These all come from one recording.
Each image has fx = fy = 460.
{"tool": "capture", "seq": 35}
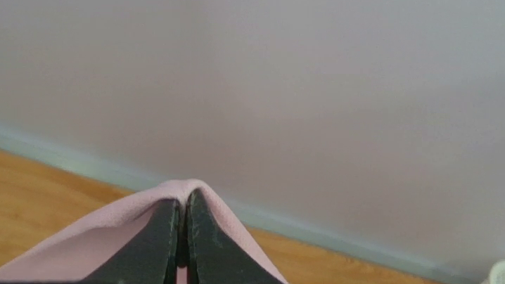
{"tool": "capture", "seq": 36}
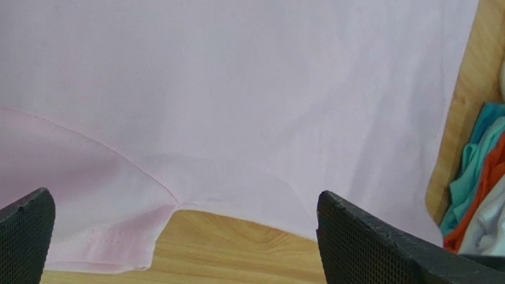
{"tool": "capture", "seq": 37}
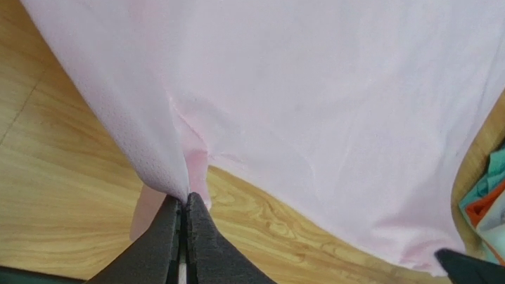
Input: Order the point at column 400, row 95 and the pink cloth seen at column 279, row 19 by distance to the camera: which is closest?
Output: The pink cloth seen at column 279, row 19 is closest.
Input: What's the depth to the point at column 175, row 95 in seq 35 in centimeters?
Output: Its depth is about 58.2 cm.
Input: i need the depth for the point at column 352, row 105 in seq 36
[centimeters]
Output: That's 42.6 cm.
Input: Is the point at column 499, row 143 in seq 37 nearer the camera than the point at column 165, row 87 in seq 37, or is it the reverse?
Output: The point at column 165, row 87 in seq 37 is nearer.
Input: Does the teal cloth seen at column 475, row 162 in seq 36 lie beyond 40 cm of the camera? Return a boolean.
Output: True
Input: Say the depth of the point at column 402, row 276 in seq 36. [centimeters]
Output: Estimated at 9.4 cm.
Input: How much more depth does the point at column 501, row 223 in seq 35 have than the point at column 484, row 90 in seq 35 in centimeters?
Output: Around 20.7 cm, I think.
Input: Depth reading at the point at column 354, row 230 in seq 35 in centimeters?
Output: Approximately 81.0 cm.
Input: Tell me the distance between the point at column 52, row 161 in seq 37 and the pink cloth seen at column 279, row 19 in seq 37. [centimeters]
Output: I get 16.4 cm.
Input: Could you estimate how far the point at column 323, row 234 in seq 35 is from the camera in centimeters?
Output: It's 81.3 cm away.
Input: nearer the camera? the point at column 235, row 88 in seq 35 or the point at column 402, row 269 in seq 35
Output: The point at column 235, row 88 in seq 35 is in front.
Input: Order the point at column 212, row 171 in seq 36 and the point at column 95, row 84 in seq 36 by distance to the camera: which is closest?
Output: That would be the point at column 95, row 84 in seq 36.
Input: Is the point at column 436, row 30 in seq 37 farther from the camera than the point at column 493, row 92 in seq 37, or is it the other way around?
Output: I'd go with the point at column 493, row 92 in seq 37.
